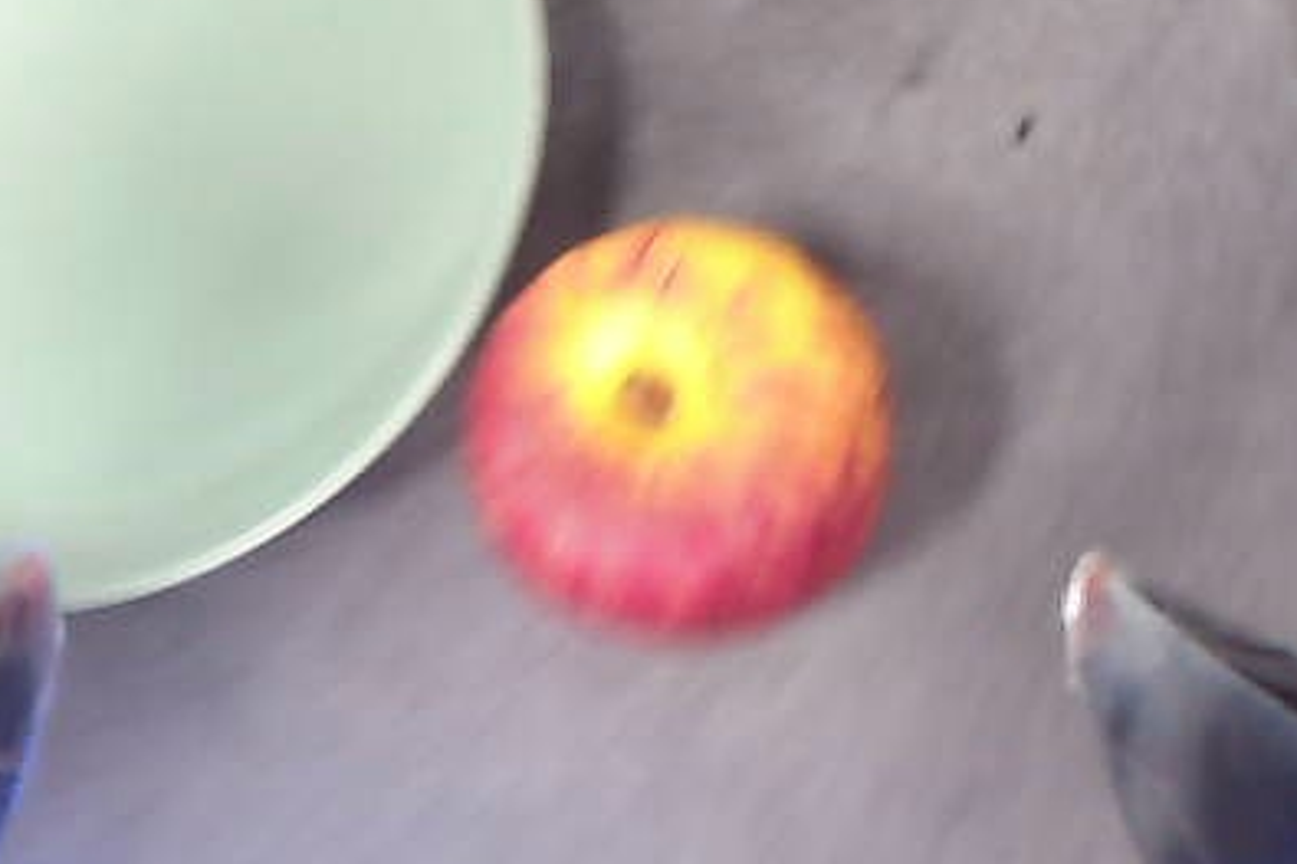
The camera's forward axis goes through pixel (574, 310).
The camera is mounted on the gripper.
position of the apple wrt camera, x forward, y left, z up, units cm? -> (23.2, -1.7, -1.7)
